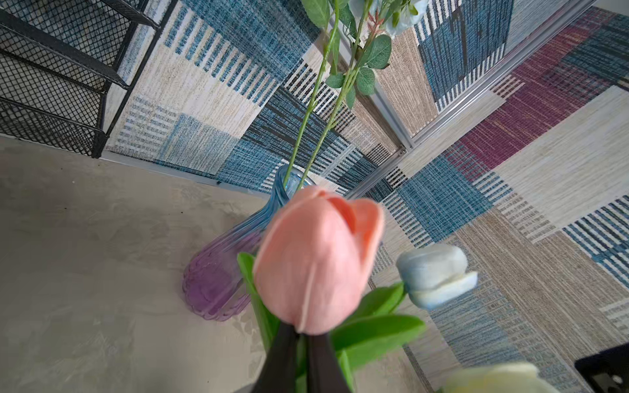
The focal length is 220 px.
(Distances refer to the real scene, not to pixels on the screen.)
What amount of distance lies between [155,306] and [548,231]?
0.868 metres

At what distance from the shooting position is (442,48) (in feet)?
1.792

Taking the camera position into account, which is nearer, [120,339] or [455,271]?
[455,271]

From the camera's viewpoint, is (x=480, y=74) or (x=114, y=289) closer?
(x=114, y=289)

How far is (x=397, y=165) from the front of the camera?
2.831ft

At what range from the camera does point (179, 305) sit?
0.296 meters

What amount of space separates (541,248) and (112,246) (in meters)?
0.910

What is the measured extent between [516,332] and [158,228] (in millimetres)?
861

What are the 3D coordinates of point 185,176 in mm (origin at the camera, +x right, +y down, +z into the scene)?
(-271, -40, 452)

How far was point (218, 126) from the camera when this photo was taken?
0.427 m

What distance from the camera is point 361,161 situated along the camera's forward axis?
2.640 ft

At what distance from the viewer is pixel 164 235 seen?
33.7cm

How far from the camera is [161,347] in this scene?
0.256 m

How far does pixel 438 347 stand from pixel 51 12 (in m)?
1.010

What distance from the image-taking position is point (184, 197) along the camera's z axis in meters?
0.410

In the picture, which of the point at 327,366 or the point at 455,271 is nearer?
the point at 327,366

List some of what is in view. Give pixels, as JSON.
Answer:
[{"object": "salmon-pink tulip", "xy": [317, 265]}]

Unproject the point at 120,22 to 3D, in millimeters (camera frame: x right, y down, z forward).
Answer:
(-229, -192, 244)
